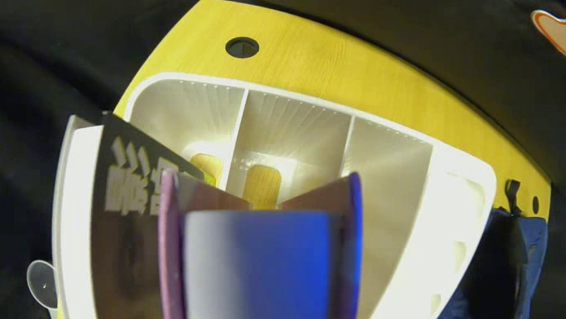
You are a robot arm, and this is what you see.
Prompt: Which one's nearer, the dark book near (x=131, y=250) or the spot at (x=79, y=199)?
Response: the spot at (x=79, y=199)

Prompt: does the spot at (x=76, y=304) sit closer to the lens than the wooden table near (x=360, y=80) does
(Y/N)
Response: Y

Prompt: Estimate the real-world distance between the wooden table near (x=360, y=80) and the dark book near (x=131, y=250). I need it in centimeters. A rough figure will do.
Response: 43 centimeters

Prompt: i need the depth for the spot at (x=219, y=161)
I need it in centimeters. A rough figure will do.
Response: 33 centimeters

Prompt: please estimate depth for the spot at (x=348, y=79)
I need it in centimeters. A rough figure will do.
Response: 42 centimeters

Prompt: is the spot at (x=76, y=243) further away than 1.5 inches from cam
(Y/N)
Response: Y

